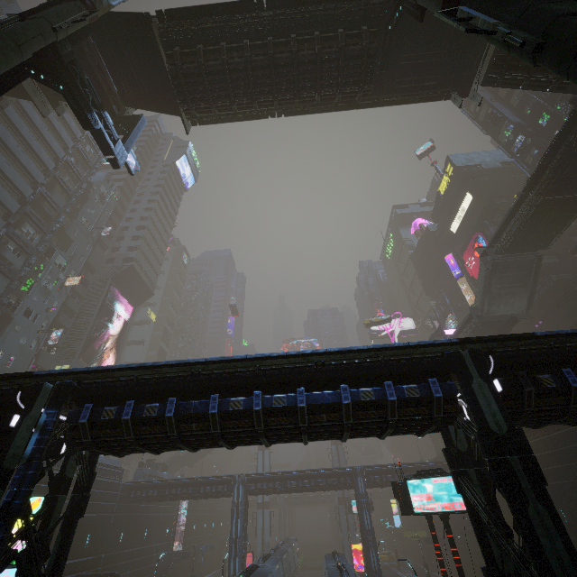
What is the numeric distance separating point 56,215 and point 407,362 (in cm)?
4956

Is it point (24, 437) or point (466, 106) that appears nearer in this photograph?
point (24, 437)

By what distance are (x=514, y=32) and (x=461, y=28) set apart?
45.8 inches

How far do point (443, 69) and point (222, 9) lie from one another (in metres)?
13.4

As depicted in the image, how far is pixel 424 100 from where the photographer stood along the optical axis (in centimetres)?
1972

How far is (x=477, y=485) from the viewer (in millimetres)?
9289

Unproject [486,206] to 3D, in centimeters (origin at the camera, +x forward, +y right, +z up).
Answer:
(4144, 2842, 1172)

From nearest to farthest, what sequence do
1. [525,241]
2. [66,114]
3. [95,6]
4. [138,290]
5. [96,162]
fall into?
[95,6] < [525,241] < [66,114] < [96,162] < [138,290]

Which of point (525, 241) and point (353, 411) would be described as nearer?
point (353, 411)

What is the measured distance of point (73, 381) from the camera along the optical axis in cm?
996

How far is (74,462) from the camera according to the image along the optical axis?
34.8ft

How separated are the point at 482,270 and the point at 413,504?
2409 centimetres

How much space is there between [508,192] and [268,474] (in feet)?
169

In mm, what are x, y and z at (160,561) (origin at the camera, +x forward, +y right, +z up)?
(39188, -17328, -37044)

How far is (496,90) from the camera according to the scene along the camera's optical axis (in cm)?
3919

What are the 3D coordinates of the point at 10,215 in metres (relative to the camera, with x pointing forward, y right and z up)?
(33.34, -32.15, 8.49)

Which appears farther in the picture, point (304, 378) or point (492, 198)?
point (492, 198)

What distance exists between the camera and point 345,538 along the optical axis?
46719 millimetres

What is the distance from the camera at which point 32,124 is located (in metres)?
36.2

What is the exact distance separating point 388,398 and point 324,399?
6.14ft

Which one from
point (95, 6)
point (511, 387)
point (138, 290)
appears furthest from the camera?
point (138, 290)

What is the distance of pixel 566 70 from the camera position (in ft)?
16.0

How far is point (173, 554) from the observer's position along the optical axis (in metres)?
39.2
